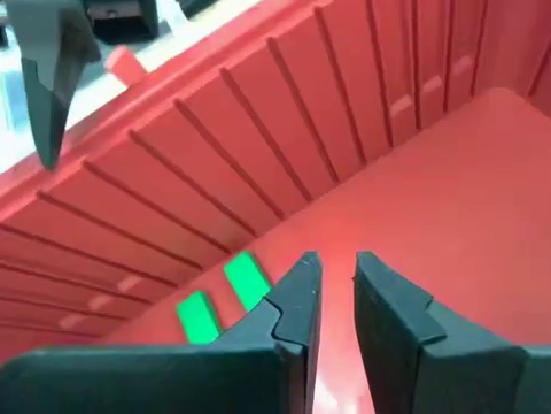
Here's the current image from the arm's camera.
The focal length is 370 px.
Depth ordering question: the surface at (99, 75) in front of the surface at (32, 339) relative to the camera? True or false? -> False.
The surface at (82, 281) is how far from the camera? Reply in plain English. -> Somewhere near 30.0 cm.
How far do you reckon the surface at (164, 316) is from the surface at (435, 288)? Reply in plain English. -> That's roughly 25.9 cm.
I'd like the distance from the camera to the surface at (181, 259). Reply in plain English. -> The camera is 34.3 cm from the surface at (181, 259).
